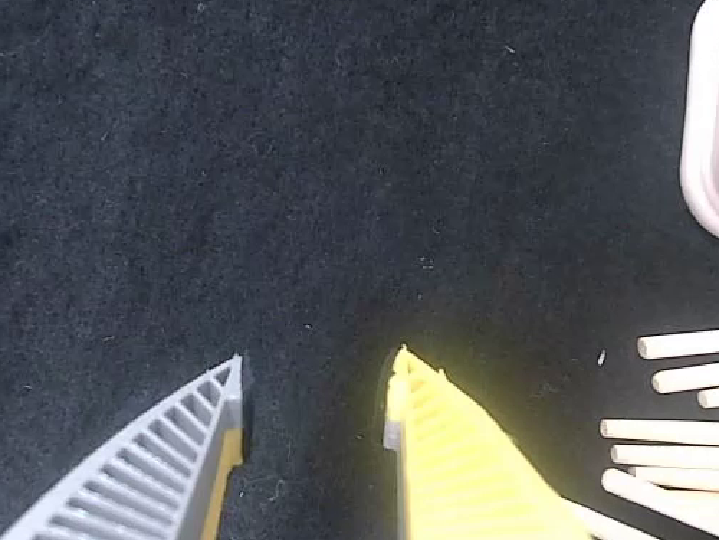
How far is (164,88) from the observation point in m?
0.173

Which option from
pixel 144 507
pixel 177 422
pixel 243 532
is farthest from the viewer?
pixel 243 532

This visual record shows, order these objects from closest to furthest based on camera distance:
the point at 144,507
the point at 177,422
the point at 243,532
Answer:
the point at 144,507 → the point at 177,422 → the point at 243,532

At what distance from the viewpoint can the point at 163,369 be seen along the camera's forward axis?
164mm

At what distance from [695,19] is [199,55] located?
0.437 feet

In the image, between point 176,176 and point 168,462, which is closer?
point 168,462

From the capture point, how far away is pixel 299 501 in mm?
163

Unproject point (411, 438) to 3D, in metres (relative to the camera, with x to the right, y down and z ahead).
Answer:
(0.009, 0.029, 0.113)

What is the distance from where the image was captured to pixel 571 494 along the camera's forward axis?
0.550 ft

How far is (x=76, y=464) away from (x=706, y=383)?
160mm

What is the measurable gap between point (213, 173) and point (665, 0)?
0.429 feet

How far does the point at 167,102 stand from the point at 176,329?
60 mm

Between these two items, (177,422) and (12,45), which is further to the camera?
(12,45)

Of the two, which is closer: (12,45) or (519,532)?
(519,532)

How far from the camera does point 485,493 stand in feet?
0.319

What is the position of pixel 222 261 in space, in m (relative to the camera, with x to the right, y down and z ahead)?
(-0.036, -0.002, 0.169)

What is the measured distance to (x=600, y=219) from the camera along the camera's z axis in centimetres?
17.6

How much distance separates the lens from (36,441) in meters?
0.160

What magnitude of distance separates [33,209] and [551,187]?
13.6 cm

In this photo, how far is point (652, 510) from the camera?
0.168 metres

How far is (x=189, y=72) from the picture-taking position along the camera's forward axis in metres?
0.174

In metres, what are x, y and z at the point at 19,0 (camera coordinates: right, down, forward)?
(-0.092, -0.073, 0.173)

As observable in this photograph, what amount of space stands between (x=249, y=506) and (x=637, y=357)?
10.5 centimetres
